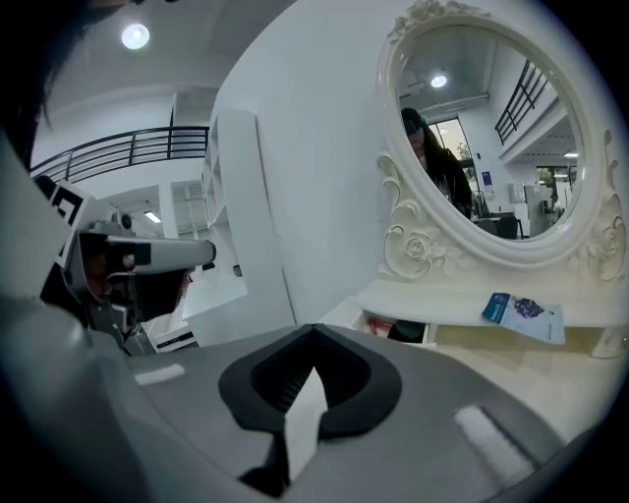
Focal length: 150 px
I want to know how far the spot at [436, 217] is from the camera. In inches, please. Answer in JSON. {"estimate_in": 9.9}
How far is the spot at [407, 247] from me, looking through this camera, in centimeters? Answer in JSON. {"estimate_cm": 30.8}
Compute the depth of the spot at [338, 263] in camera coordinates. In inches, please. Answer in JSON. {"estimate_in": 22.4}
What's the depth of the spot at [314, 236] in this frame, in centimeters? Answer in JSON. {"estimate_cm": 63.7}
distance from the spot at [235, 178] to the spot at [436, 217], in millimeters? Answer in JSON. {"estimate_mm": 898}
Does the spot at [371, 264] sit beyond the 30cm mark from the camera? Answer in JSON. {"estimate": true}
